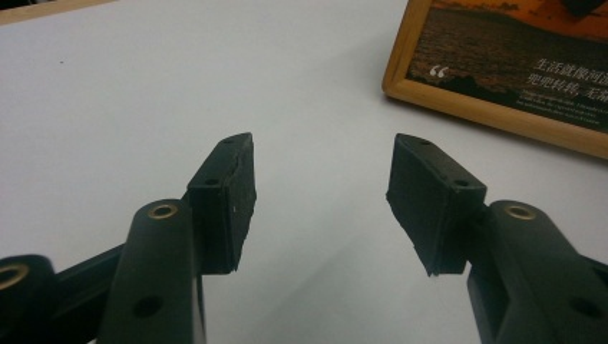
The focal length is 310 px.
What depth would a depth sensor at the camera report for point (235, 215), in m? 0.085
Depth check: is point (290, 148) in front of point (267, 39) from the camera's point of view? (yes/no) Yes.
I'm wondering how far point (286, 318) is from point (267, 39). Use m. 0.251
